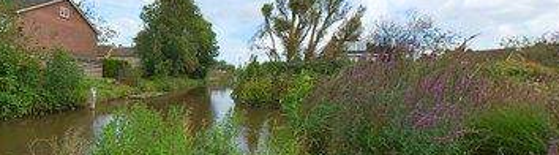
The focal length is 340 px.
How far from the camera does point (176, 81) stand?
2068cm

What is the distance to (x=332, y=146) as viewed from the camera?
2843 mm

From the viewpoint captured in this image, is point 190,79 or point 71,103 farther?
point 190,79

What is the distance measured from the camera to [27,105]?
22.6ft

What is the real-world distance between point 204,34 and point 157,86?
11415mm

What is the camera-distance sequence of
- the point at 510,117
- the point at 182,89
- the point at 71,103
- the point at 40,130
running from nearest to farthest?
the point at 510,117 < the point at 40,130 < the point at 71,103 < the point at 182,89

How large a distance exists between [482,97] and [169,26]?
2045 centimetres

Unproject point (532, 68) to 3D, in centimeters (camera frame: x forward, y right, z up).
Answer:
(1149, 692, 25)

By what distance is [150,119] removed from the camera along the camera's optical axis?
7.46 ft

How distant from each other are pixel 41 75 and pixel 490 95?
8.91 meters

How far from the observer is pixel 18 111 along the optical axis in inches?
262

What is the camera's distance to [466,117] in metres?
2.93

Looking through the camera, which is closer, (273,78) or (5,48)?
(5,48)

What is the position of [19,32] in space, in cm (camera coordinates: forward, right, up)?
(696, -620, 108)

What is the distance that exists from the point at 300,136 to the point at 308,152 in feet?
0.75

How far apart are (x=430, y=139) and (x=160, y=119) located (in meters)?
1.82

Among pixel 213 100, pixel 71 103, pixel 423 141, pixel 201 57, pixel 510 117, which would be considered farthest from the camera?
pixel 201 57

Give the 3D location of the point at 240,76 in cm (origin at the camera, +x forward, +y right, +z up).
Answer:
(1273, -162, 3)

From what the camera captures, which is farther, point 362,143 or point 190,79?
point 190,79

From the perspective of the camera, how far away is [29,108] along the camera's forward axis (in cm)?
699

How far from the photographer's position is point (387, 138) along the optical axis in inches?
101

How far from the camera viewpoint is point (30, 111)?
7146 millimetres

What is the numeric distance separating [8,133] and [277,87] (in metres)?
7.34
